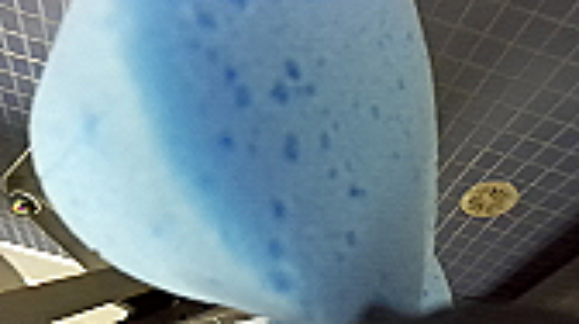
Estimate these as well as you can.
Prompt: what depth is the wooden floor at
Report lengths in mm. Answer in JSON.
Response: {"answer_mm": null}

Prompt: Next: the point at [36, 194] or the point at [466, 167], which is closer to the camera? Answer in JSON.
Response: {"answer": "point at [36, 194]"}

Prompt: Point to the round brass floor drain, then give the depth in mm. Answer in JSON.
Response: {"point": [487, 198], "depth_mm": 788}

Prompt: What's the distance from my viewpoint to the point at [480, 36]? Report lengths in mm. Answer in JSON.
Response: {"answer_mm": 555}

